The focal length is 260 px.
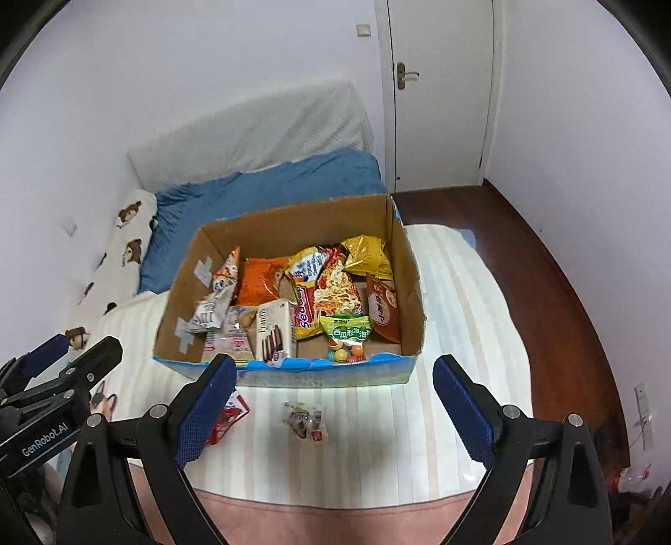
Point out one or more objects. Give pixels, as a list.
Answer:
- small clear packet (302, 421)

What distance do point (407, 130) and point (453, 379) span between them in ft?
6.480

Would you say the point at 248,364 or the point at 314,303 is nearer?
the point at 248,364

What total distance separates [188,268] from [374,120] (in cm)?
165.5

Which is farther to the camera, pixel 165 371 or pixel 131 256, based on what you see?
pixel 131 256

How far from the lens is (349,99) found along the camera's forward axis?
1316mm

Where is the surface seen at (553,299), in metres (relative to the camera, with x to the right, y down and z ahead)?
(1.393, 0.101, 1.199)

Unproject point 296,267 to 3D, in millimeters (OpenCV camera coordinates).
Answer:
(-65, -29, 453)

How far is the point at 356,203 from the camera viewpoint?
0.415 m

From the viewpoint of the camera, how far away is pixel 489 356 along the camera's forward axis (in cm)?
32.7

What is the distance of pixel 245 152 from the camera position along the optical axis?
141.3cm

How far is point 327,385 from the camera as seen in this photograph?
334 mm

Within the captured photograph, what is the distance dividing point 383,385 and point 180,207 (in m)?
1.547

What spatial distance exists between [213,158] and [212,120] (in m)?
0.259

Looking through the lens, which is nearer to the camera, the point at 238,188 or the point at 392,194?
the point at 238,188

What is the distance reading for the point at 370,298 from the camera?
14.24 inches

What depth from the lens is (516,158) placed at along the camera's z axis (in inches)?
56.87

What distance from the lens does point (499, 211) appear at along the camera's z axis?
171.7cm
